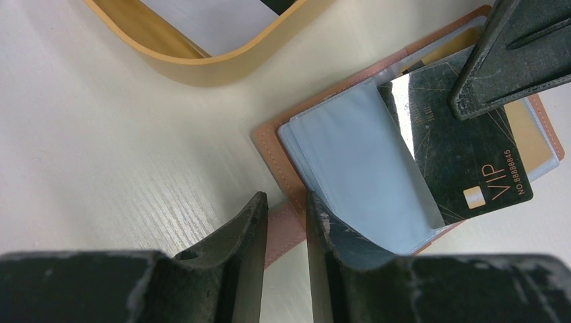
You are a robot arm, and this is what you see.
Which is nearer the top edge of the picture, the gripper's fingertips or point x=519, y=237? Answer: The gripper's fingertips.
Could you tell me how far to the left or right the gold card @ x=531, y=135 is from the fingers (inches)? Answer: Right 5.3in.
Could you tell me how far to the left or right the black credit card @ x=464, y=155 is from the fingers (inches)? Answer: Right 3.7in.
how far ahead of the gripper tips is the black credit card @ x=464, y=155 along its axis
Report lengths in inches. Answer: 0.7in.
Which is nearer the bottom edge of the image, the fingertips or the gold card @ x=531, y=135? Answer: The fingertips.
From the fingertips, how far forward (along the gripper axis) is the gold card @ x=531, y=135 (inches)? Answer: 1.2in.
